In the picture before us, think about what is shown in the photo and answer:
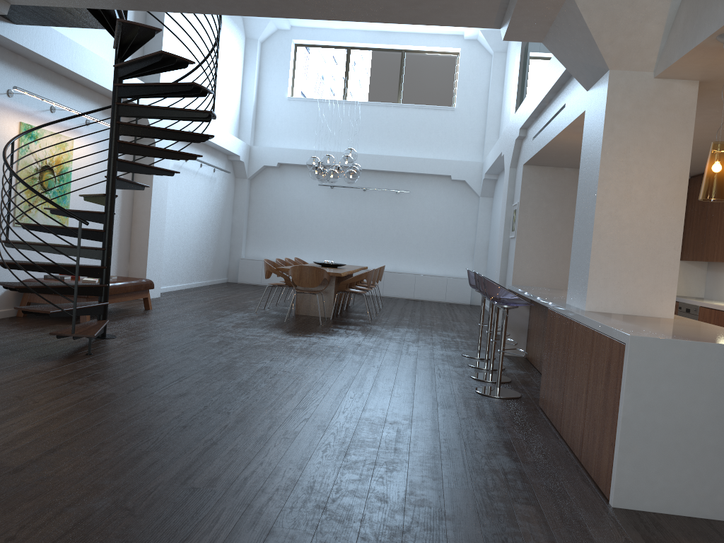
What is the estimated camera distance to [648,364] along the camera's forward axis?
3060 millimetres

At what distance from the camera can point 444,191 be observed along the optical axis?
593 inches

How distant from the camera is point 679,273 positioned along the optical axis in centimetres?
865

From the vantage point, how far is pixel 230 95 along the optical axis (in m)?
14.3

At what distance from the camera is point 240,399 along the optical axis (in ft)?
14.8

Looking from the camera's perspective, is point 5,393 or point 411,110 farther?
point 411,110

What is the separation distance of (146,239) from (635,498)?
870cm

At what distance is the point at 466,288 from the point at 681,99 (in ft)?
34.3

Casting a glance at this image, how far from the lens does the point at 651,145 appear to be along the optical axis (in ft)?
14.2

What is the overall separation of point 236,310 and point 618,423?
747 cm

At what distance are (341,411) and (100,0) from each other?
3.83 m

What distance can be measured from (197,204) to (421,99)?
6125 mm

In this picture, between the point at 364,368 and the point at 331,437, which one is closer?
the point at 331,437

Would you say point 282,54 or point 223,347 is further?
point 282,54

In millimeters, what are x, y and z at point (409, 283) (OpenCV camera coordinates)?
(1107, 275, 14761)

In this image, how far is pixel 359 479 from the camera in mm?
3191

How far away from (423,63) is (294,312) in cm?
819

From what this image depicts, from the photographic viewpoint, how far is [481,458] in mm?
3676

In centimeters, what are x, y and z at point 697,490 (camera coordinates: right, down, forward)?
(164, 107, 306)

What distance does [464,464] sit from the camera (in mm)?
3541

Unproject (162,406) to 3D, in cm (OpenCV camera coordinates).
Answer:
(-133, 90, 417)

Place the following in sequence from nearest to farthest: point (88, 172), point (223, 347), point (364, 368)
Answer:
point (364, 368) < point (223, 347) < point (88, 172)

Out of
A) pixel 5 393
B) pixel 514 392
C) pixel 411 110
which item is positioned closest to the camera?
pixel 5 393
